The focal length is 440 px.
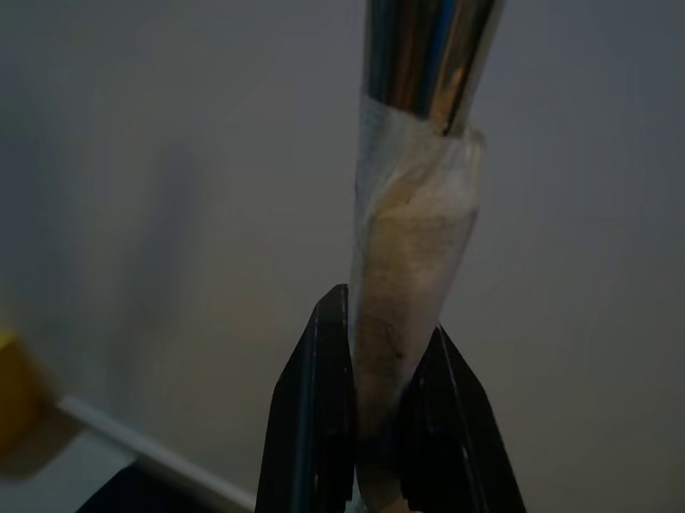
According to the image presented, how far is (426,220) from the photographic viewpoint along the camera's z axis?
6.0cm

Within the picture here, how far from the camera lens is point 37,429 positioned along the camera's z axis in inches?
35.03

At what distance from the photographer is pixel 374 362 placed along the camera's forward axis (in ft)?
0.223

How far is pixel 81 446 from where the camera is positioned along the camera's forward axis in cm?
87.7

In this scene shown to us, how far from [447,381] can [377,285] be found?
0.020 metres

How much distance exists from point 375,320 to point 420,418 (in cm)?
1.8

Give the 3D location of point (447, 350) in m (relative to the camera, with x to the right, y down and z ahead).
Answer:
(0.017, 0.016, 0.074)

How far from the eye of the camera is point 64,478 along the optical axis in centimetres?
86.4

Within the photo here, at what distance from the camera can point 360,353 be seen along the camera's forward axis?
0.227 ft

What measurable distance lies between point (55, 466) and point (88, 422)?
0.357 ft

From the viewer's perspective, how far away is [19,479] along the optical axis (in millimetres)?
872

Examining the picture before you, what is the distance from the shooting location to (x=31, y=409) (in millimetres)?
884

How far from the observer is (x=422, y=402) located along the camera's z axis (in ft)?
0.227

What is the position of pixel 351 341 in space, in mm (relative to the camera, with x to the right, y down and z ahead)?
(1, 14, 72)

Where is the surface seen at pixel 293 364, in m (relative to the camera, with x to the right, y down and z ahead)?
(-0.009, 0.020, 0.079)
